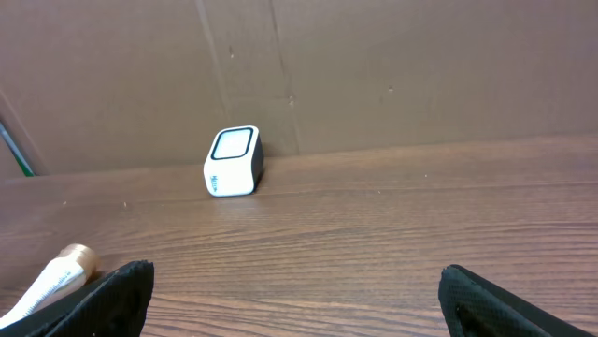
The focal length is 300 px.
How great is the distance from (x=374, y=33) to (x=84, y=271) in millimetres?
562

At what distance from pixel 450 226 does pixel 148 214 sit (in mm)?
482

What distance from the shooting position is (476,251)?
327mm

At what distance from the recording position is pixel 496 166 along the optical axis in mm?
472

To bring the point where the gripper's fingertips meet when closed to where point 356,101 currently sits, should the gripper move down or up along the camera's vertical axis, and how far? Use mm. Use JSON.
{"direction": "up", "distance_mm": 161}

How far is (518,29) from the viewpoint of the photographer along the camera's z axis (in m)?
0.478

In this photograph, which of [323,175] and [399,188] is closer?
[399,188]

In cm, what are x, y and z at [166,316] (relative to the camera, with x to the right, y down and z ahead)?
(-13.9, 16.1, 32.3)

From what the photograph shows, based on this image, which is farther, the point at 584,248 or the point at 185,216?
the point at 185,216

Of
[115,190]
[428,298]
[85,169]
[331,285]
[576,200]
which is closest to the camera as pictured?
[428,298]

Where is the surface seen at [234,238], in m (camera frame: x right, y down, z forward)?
(-0.087, 0.101, 0.428)

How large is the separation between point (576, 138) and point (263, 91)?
0.559 m

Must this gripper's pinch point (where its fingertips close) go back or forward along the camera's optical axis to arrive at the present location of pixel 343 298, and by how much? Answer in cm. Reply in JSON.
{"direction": "forward", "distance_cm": 21.0}

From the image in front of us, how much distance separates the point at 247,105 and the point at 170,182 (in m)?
0.234

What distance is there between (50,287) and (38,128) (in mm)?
704

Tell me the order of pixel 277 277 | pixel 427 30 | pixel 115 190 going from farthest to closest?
pixel 115 190, pixel 427 30, pixel 277 277

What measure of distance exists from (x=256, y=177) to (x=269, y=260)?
8.08 inches

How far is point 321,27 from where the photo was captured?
54.2 centimetres

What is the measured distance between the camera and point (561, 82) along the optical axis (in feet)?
1.630

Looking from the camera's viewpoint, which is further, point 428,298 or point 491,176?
point 491,176

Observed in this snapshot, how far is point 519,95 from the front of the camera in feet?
1.702

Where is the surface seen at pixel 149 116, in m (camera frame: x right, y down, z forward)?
(-0.346, -0.119, 0.714)

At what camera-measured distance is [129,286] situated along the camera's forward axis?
0.273 ft

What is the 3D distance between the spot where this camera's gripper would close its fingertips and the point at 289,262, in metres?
0.281

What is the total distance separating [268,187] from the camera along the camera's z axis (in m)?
0.548

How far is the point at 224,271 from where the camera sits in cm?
37.1

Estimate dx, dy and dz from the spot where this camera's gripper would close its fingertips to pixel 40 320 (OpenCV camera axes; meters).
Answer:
(-0.050, -0.005, -0.036)
